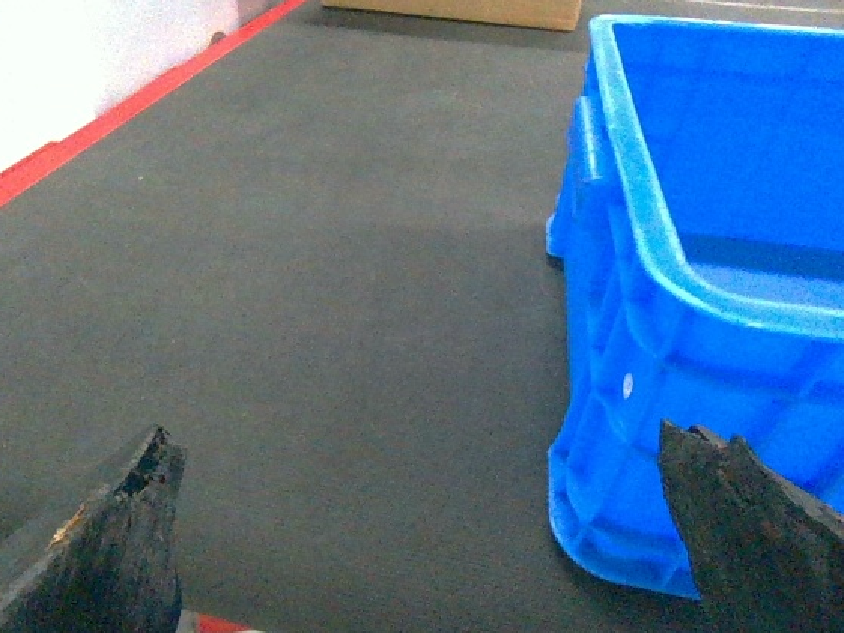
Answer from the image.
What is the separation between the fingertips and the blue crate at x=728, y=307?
12.5 centimeters

